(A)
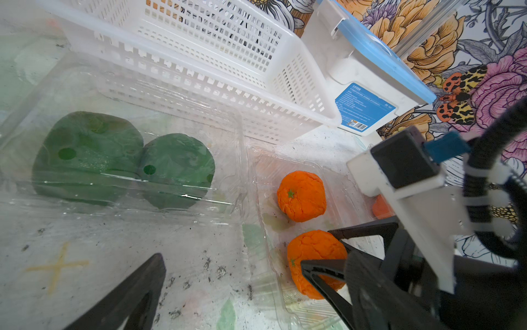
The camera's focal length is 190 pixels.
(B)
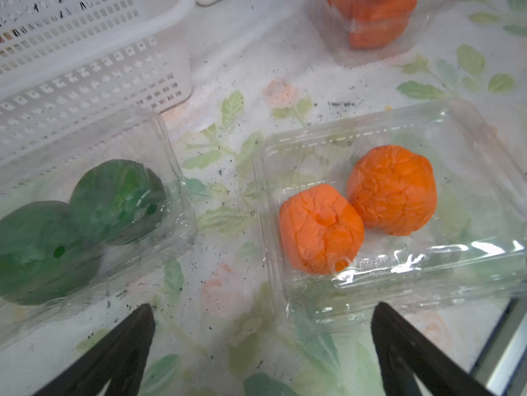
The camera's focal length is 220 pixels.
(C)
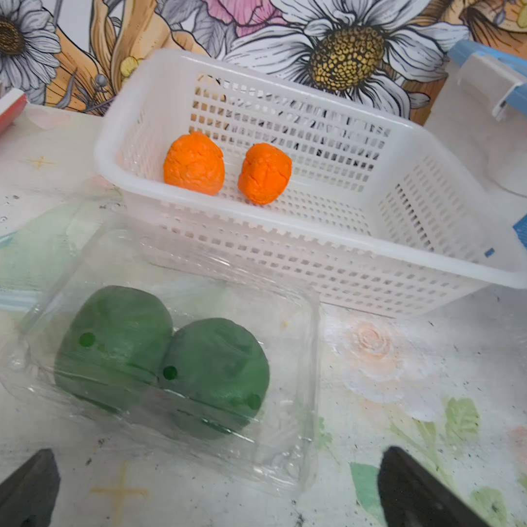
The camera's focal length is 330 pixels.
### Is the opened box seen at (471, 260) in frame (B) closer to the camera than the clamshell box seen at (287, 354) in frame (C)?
yes

